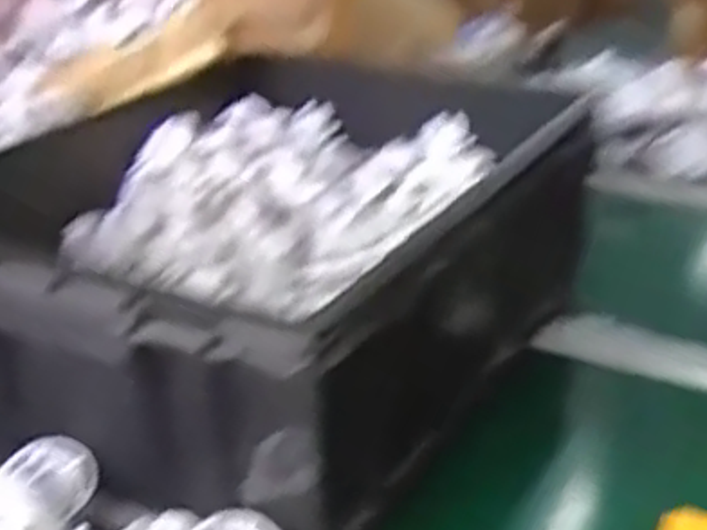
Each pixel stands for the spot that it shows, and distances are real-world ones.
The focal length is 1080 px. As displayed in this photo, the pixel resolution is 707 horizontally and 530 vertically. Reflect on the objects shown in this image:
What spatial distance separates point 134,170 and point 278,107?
164mm

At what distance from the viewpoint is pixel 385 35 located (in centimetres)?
133.3

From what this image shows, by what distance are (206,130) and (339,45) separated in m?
0.261

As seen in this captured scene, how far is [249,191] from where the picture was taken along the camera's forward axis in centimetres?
88.4

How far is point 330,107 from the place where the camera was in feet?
3.238

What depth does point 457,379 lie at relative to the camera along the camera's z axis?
72.3cm

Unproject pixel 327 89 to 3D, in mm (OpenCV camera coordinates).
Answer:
(-23, -156, 985)

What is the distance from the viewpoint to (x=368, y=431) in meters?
0.636

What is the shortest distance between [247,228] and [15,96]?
0.284 meters

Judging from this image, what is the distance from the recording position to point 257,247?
31.56 inches

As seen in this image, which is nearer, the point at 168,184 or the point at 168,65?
the point at 168,184

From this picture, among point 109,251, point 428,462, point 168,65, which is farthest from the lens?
point 168,65

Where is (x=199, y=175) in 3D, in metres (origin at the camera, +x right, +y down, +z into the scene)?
(-0.124, -0.071, 0.880)

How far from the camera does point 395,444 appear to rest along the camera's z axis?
68.2 centimetres

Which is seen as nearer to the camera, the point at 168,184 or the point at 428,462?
the point at 428,462

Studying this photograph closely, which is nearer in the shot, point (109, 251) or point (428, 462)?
point (428, 462)

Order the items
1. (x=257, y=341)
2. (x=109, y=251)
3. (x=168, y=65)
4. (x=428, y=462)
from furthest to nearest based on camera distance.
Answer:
1. (x=168, y=65)
2. (x=109, y=251)
3. (x=428, y=462)
4. (x=257, y=341)

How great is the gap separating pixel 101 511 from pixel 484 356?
282mm

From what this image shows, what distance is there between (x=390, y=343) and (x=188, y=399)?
11.8 cm

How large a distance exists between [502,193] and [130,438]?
284 millimetres

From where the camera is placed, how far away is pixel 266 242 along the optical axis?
805mm

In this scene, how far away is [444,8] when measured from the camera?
1.443 metres

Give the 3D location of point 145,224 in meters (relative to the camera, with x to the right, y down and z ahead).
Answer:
(-0.163, -0.031, 0.850)
